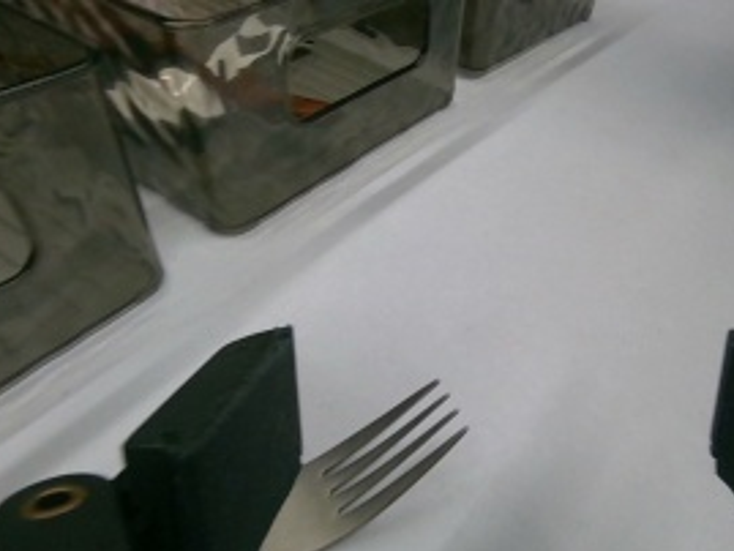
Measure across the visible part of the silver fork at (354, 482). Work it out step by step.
Physical span ≈ 2.2 cm
Endpoints: (333, 449), (376, 515)
Span in pixels = √((376 - 333)² + (515 - 449)²) = 79 px
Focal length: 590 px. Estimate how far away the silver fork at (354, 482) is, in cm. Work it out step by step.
Depth = focal length × physical span / span in pixels = 590 × 2.2 / 79 = 16.4 cm
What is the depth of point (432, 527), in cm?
15.3
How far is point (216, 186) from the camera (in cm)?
20.1
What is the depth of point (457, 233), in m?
0.234
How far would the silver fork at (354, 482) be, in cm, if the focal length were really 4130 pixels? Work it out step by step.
Depth = focal length × physical span / span in pixels = 4130 × 2.2 / 79 = 115.0 cm
